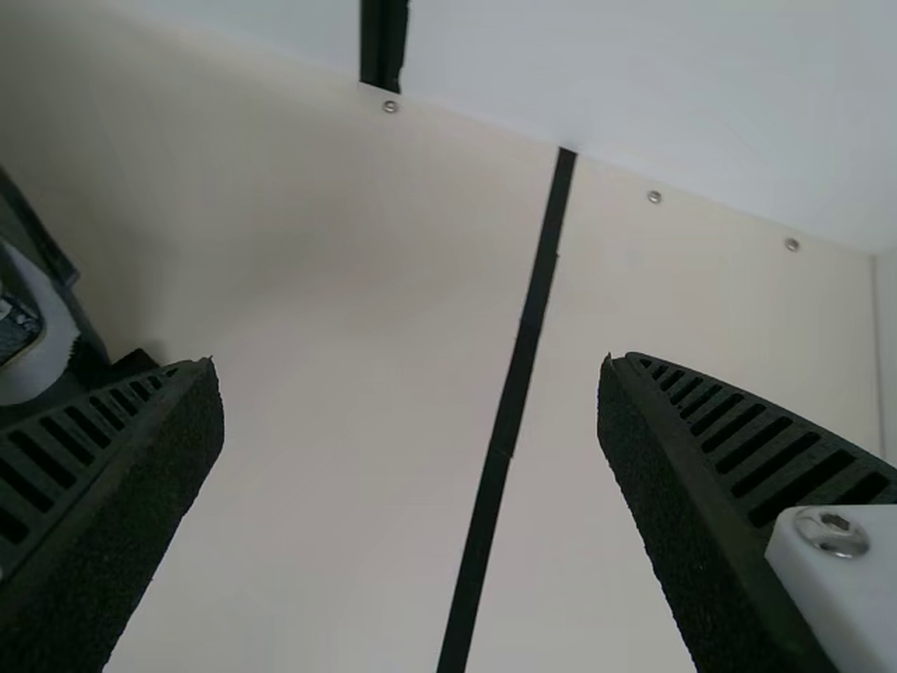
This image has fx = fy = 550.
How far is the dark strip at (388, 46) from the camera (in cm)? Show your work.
Real span ≈ 3.9 cm
Opposite edges: (360, 46), (404, 46)
Span in the image = 404 - 360 = 44 px
Distance = focal length × real span / span in the image = 550 × 3.9 / 44 = 48.8 cm
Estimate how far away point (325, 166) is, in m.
0.461
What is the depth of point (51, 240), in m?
0.291
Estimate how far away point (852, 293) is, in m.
0.507
